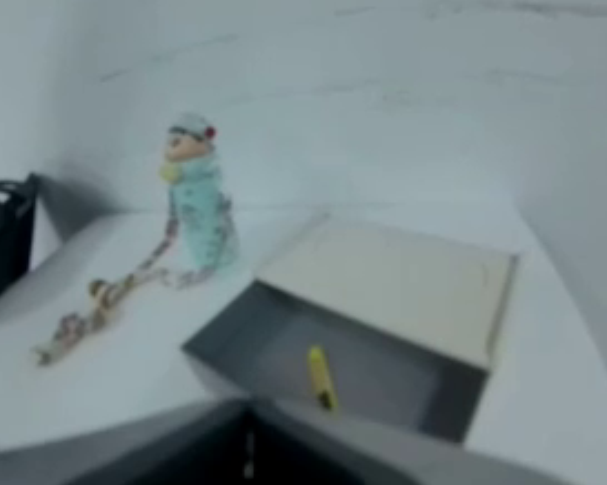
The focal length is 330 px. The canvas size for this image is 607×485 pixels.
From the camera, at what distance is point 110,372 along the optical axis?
335 mm

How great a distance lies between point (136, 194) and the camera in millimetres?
713

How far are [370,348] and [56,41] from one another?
0.818m

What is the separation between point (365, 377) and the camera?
308mm

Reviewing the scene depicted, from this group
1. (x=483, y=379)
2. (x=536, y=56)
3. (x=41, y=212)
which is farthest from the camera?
(x=41, y=212)

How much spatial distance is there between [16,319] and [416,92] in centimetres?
74.0

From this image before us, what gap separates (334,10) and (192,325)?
49.0 cm

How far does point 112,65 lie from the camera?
54.5cm

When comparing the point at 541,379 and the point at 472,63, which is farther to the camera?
the point at 472,63

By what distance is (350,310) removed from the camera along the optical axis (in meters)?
0.295

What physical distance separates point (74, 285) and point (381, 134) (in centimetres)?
58.3

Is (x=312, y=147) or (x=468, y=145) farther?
(x=312, y=147)

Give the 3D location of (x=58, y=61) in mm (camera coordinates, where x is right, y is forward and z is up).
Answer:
(-520, 553, 402)

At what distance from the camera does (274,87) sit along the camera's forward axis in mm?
526

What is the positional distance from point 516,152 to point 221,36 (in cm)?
51.3

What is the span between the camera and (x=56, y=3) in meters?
0.478

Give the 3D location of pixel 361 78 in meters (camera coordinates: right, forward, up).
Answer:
(0.094, 0.491, 0.251)

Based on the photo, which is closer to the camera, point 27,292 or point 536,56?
point 536,56

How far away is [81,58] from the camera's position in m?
0.543

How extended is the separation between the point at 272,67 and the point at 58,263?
56.1cm

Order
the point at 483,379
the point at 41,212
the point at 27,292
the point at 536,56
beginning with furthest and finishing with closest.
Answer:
the point at 41,212 → the point at 27,292 → the point at 536,56 → the point at 483,379

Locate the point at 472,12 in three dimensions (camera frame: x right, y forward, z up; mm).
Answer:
(247, 401, 318)

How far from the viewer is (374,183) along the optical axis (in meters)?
0.585
